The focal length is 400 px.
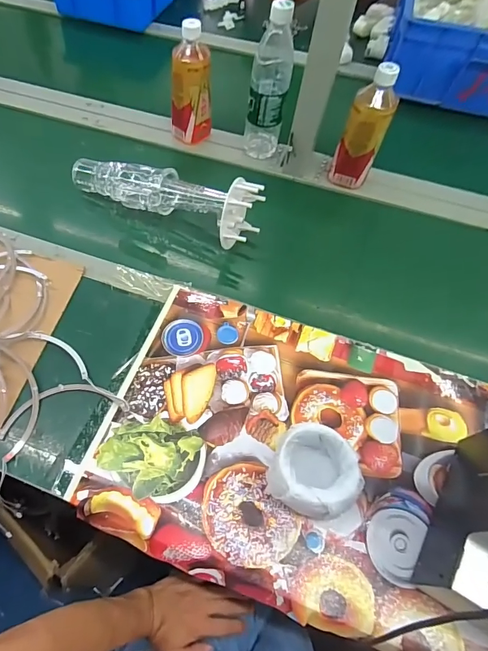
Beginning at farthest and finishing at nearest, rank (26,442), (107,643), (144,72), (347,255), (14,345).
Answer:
(144,72)
(347,255)
(14,345)
(26,442)
(107,643)

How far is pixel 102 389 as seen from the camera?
1.646ft

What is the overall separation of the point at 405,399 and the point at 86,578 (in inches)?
26.47

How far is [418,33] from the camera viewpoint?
2.668ft

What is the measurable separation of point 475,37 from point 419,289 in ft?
1.467

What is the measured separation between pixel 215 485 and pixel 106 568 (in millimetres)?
492

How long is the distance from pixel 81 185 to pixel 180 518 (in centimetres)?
56.7

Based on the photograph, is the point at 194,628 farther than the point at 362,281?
No

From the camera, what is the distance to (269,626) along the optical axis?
52.9 cm

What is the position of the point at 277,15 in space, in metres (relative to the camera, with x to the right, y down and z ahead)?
(0.044, -0.445, 0.618)

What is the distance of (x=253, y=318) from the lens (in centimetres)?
58.9

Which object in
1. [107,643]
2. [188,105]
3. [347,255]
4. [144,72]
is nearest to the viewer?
[107,643]

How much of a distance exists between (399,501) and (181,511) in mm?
255

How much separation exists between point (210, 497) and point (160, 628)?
201 millimetres

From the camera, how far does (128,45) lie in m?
1.089

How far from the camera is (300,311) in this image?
87.7cm

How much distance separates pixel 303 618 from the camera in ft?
1.346

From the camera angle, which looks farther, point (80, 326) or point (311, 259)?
point (311, 259)

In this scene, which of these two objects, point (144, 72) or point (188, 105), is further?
point (144, 72)

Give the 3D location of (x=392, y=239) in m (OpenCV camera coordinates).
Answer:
(0.261, -0.149, 0.766)

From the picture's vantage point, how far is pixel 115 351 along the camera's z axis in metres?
0.536

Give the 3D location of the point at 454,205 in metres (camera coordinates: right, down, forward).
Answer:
(0.384, -0.218, 0.811)

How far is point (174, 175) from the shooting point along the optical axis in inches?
26.00
